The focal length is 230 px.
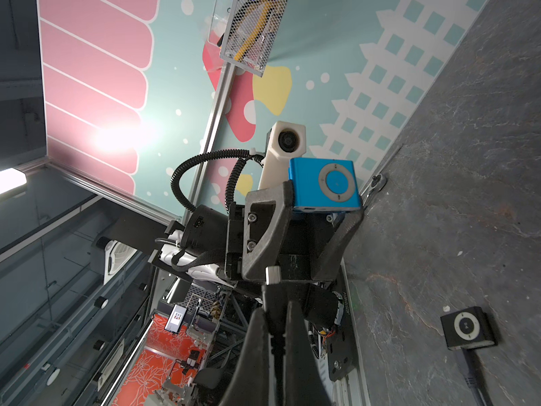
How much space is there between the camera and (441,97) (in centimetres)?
39.9

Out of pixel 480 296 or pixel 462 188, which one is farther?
pixel 462 188

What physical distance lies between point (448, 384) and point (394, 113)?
0.513 m

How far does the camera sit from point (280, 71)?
543 mm

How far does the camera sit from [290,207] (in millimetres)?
123

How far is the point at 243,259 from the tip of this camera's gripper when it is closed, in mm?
82

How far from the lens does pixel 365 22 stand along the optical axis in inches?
18.78

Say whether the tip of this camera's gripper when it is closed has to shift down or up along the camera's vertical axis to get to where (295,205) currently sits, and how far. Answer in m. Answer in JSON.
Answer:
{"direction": "up", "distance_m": 0.047}

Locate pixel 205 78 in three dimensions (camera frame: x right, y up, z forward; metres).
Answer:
(-0.166, 0.299, 0.577)

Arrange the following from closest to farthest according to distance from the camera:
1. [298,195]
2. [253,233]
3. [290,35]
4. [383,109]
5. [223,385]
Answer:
[298,195], [253,233], [290,35], [383,109], [223,385]

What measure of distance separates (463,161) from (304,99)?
1.212 feet

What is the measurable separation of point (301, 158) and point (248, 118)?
20.41 inches

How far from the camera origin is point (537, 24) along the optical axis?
0.892 ft

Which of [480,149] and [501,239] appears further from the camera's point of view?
[480,149]

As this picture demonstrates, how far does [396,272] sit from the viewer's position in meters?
0.342

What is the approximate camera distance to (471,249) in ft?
0.813

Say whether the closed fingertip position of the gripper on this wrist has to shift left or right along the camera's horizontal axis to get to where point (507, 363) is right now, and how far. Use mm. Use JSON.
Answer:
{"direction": "right", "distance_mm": 191}

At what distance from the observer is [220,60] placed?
0.550m

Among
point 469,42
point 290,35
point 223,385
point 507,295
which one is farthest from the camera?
point 223,385

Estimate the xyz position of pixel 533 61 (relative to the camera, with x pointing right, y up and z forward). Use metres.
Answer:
(0.310, 0.156, 0.260)

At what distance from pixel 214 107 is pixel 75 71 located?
0.415 meters

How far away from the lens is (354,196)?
128 millimetres

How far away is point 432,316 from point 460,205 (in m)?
0.129

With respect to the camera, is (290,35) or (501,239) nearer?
(501,239)

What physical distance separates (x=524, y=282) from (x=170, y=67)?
0.725 m

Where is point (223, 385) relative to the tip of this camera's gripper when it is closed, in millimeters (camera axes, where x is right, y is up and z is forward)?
(-493, -1734, 2331)

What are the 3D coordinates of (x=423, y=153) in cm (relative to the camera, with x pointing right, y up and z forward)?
(26.6, 8.1, 38.9)
